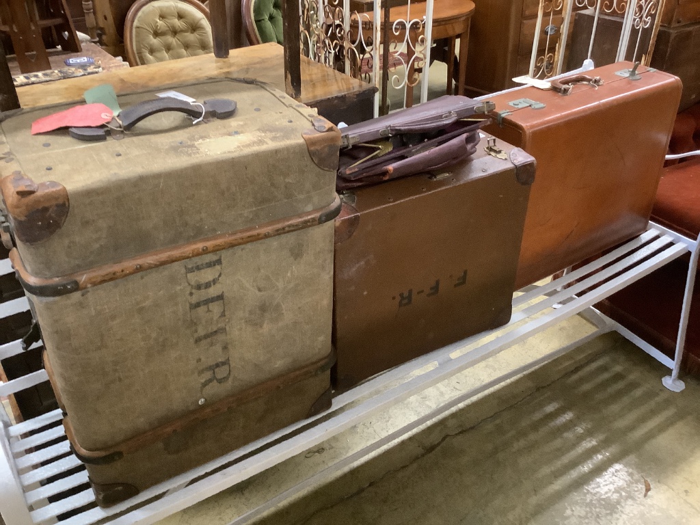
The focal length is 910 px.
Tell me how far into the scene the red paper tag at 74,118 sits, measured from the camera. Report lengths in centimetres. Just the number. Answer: 126.7
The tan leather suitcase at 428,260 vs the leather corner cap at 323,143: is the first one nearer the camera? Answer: Nope
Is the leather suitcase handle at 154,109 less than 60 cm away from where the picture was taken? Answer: Nope
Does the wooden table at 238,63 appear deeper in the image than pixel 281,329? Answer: Yep
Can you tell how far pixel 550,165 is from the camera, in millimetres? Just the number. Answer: 1709
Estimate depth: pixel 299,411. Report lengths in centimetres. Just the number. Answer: 150.9
